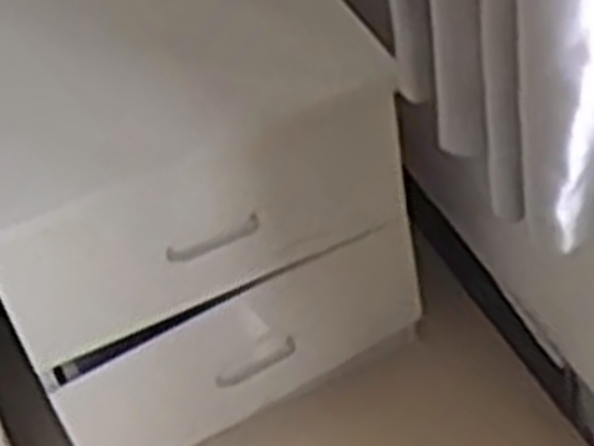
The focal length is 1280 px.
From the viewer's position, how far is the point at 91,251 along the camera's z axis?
1.31 metres

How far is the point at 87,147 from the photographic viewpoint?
1.30m

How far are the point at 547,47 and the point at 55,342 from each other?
64.6cm

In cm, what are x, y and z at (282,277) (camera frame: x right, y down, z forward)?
(-1.6, 6.0, 142.1)

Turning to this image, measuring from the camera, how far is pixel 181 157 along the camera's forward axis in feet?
4.28

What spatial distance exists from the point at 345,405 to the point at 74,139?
0.54 meters

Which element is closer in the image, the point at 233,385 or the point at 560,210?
the point at 560,210

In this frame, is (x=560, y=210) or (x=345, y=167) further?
(x=345, y=167)

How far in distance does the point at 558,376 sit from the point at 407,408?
8.11 inches

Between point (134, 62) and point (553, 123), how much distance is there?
20.46 inches

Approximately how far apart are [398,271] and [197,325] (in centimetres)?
24.2

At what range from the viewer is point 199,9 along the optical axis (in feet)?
4.54

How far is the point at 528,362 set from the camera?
156.5 cm

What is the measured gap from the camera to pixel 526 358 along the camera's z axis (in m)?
1.57

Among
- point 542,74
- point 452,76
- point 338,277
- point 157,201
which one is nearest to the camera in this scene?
point 542,74

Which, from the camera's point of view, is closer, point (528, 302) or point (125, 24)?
point (125, 24)

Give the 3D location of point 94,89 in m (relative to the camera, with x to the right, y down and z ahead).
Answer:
(-0.201, -0.132, 1.315)

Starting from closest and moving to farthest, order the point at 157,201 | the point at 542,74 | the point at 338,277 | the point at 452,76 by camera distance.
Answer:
the point at 542,74 < the point at 452,76 < the point at 157,201 < the point at 338,277

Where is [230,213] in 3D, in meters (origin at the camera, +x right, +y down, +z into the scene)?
(-0.069, -0.009, 1.343)

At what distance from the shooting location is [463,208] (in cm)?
158.9

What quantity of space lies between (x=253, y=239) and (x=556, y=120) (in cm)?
48.7

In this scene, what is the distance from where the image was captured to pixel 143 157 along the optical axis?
4.261 ft

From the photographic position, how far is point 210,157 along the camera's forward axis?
4.284 ft
